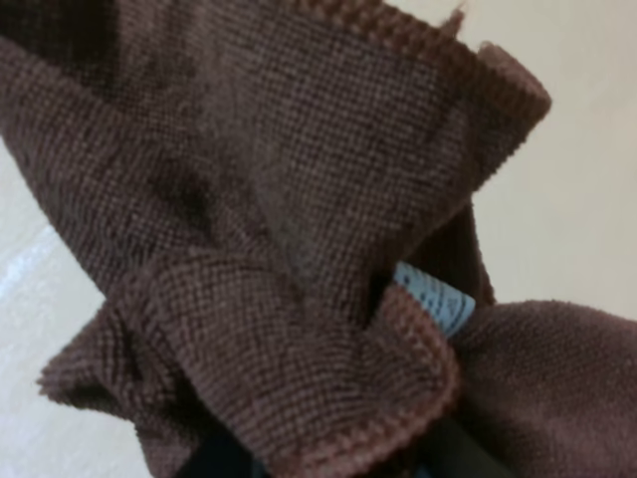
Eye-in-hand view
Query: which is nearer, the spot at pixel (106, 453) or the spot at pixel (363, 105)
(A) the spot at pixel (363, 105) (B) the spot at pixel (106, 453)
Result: (A) the spot at pixel (363, 105)
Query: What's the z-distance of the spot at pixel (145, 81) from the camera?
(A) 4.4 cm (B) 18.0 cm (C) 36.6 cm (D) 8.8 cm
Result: (D) 8.8 cm
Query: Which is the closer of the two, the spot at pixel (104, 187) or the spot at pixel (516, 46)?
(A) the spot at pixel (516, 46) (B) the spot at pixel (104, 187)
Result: (B) the spot at pixel (104, 187)
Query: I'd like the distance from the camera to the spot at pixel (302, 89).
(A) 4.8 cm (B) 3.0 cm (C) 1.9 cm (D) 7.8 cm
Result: (D) 7.8 cm
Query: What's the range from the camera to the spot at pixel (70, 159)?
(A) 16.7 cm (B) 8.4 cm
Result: (B) 8.4 cm
